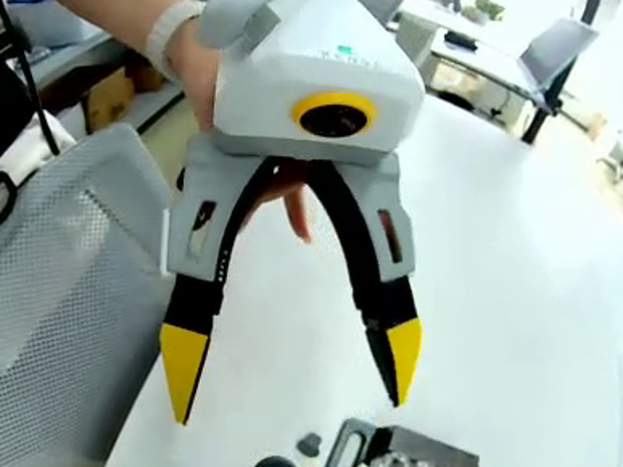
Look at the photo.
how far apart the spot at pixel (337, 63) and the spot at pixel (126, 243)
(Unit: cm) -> roughly 25.0 centimeters
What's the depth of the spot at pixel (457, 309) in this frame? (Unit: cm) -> It's 33.5 centimeters away.
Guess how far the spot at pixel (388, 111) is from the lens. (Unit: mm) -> It's about 108 millimeters away.
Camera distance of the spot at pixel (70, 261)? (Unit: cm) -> Its depth is about 22.2 centimeters.
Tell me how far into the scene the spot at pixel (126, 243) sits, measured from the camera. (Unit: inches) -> Close to 10.6 inches.
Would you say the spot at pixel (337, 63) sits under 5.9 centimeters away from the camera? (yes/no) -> No
